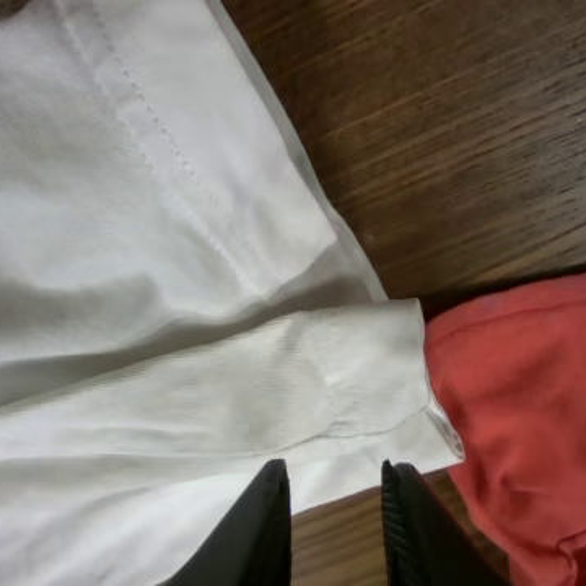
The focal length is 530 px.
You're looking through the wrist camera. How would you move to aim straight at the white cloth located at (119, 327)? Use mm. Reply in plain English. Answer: Just 55 millimeters to the left and 11 millimeters up.
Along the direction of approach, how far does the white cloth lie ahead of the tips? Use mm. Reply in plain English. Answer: 39 millimeters ahead.
